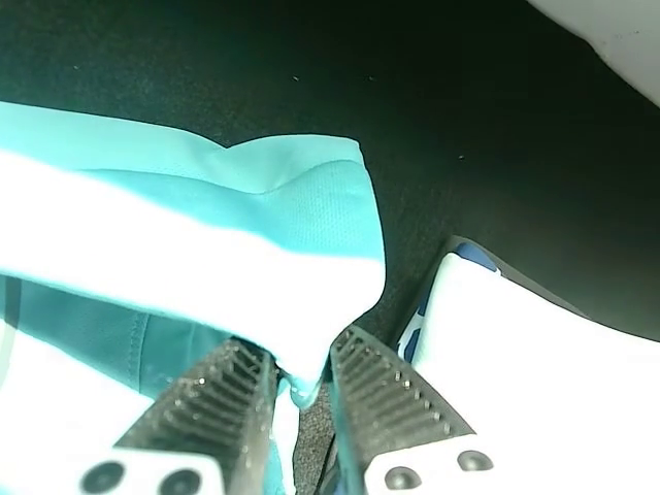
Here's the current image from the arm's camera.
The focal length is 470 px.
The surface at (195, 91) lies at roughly 211 mm from the camera.
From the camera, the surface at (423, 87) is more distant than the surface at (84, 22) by 41 mm.
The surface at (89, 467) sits 72 mm from the camera.
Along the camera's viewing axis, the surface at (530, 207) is 255 mm out.
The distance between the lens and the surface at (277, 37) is 223 mm.
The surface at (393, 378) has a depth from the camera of 101 mm.
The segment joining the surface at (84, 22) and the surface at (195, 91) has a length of 53 mm.
